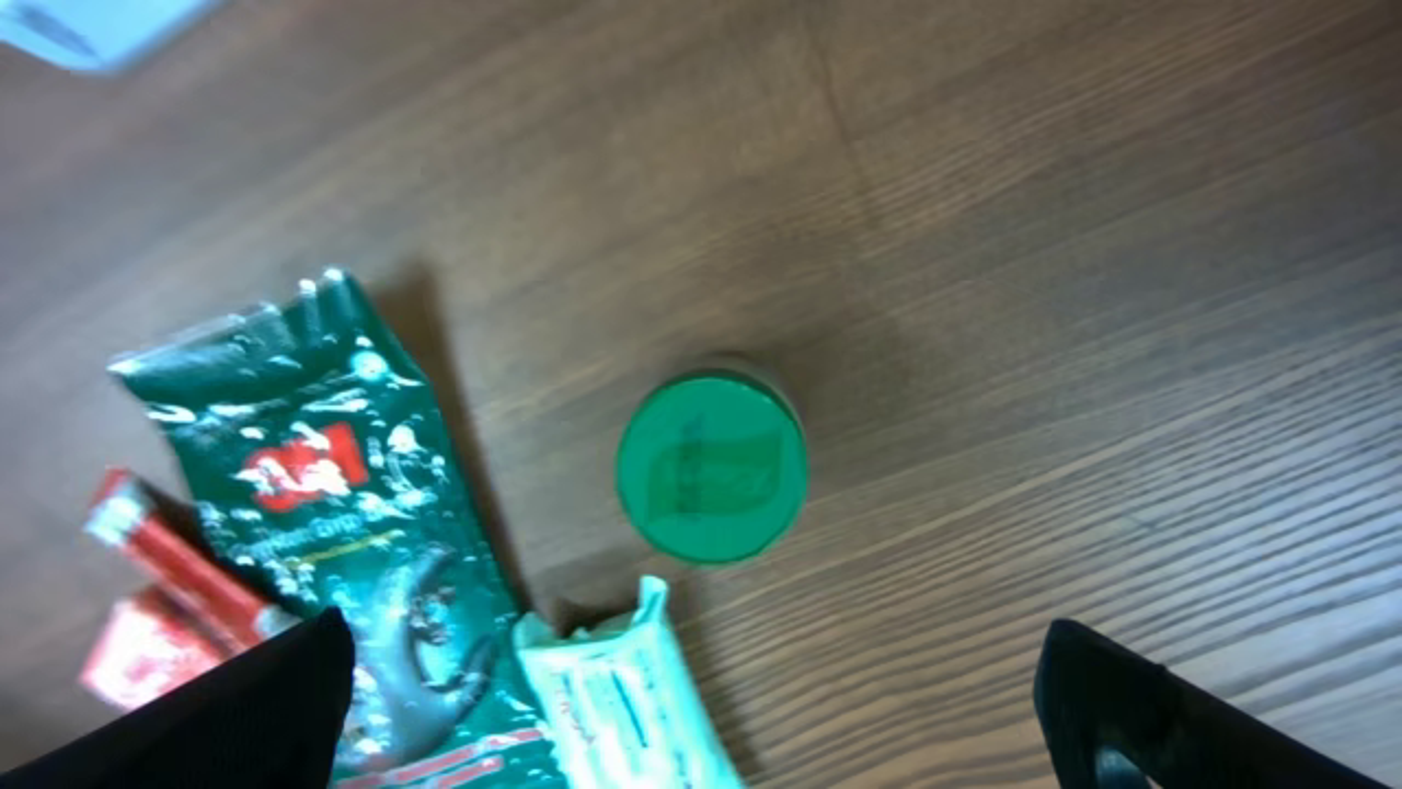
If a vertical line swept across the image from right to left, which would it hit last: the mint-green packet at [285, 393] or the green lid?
the mint-green packet

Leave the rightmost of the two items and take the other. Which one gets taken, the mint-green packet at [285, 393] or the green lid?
the mint-green packet

